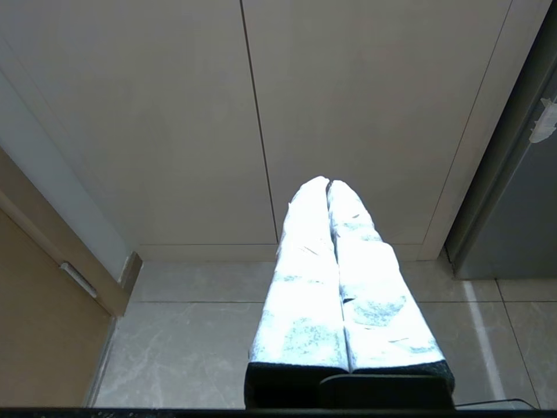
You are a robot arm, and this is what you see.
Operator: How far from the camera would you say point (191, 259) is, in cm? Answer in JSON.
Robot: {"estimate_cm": 135.6}
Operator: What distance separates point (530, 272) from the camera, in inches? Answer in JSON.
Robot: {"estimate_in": 44.4}
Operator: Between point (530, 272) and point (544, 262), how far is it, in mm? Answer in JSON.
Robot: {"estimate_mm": 62}
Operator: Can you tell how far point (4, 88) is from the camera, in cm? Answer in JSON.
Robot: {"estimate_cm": 79.5}
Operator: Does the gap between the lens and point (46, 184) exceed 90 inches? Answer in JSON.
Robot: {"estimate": false}
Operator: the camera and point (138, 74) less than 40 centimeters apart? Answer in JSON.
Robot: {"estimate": false}
